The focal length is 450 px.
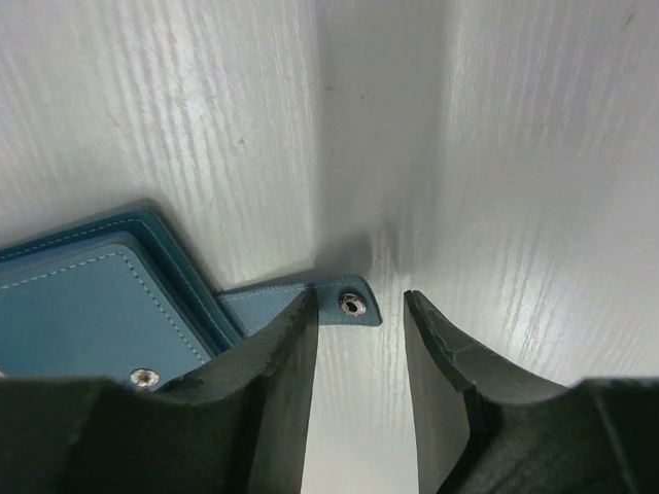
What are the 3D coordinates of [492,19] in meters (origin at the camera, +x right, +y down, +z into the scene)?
(0.040, -0.056, 0.107)

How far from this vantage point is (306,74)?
4.55 inches

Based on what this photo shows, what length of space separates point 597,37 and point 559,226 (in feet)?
0.19

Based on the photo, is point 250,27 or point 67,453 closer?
point 67,453

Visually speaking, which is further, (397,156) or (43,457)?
(397,156)

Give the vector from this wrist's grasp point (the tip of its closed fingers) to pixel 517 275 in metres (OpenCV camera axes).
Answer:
(0.057, -0.007, 0.006)

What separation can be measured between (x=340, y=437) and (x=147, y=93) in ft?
0.57

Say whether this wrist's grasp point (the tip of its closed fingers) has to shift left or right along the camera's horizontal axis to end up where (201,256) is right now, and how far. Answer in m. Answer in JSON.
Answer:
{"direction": "left", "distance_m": 0.052}

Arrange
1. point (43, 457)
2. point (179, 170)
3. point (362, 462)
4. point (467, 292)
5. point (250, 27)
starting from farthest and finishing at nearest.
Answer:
point (362, 462) > point (467, 292) > point (179, 170) > point (250, 27) > point (43, 457)

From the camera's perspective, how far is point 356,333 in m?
0.17

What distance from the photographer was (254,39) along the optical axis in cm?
11.1

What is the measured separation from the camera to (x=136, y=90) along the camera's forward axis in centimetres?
11.9

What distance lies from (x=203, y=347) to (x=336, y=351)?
5.3 cm

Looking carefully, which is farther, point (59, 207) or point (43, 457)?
point (59, 207)

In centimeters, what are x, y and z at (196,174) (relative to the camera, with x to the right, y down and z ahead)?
(-3.8, -2.1, 13.3)

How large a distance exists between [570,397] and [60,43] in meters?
0.13

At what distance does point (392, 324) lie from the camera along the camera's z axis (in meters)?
0.17

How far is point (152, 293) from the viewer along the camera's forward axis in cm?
14.1

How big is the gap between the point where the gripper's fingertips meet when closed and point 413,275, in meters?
0.02

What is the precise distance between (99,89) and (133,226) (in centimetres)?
4.0

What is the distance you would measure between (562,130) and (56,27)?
13.4 centimetres

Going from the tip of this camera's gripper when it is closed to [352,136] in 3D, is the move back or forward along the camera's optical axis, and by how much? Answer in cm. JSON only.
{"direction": "back", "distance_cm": 2.4}

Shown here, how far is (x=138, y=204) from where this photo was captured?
139mm

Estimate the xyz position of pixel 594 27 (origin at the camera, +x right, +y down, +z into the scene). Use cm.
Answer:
(6.7, -5.6, 10.7)

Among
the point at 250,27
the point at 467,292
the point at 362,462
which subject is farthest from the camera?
the point at 362,462

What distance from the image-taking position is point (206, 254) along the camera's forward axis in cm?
15.0

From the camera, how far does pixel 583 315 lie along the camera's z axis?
0.17 meters
